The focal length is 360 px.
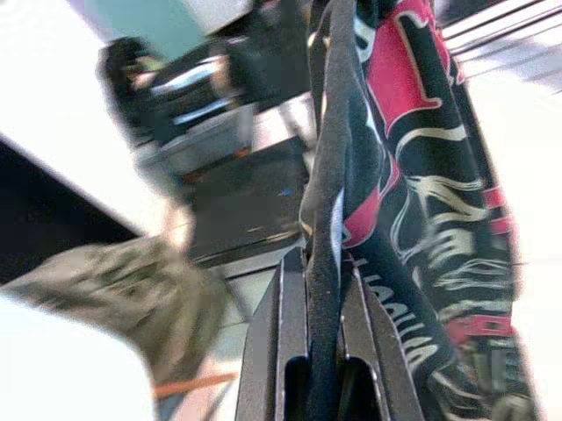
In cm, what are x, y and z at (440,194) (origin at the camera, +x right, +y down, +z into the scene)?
(7.6, -0.8, 17.2)

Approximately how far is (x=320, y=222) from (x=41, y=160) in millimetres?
1299

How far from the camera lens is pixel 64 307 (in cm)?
89.3

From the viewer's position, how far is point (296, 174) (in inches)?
36.22

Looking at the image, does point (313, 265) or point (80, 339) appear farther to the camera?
point (80, 339)

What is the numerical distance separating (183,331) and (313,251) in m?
1.05

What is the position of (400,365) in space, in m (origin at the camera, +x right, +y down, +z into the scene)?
(0.022, 0.030, 0.067)

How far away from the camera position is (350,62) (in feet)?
0.30

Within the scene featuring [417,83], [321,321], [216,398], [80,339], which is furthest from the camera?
[216,398]

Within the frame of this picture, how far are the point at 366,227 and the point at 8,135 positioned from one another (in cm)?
128.2

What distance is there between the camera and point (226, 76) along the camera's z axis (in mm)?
879

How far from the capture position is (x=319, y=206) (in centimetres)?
8.0

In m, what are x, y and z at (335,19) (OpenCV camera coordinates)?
(0.015, -0.053, 0.097)

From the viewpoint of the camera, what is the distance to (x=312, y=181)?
0.09m

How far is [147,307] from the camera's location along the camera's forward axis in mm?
952

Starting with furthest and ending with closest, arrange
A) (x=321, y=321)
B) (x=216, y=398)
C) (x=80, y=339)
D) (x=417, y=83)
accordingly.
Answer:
(x=216, y=398), (x=80, y=339), (x=417, y=83), (x=321, y=321)

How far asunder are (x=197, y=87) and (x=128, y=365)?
65.5 cm

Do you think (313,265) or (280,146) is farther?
(280,146)

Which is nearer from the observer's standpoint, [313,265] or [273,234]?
[313,265]

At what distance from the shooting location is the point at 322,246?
0.257 ft

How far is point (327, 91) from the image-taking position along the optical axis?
0.09 m

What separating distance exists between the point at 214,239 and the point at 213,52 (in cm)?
47.4
